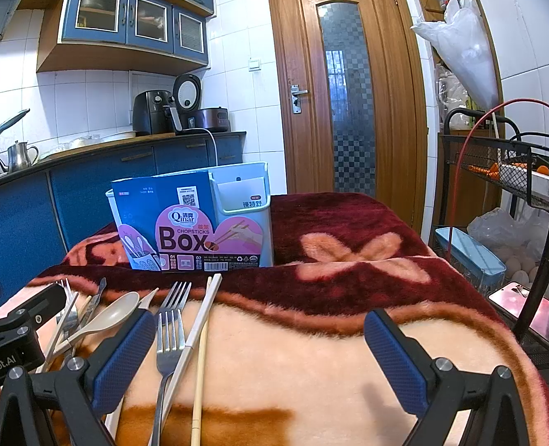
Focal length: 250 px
From the camera, the surface at (172,52) is more distant than the surface at (428,291) by 937 millimetres.
Measured from the camera, the surface at (378,123) is 1277 millimetres away.
Measured in 3D, the distance from the surface at (124,334) to the surface at (86,294) is 220 millimetres.
The vector from the surface at (219,224) to the surface at (408,79) has a length of 1443 millimetres.
The surface at (86,294) sits 221 millimetres from the camera.
The camera's distance to the surface at (219,224) comes out to 250 millimetres.
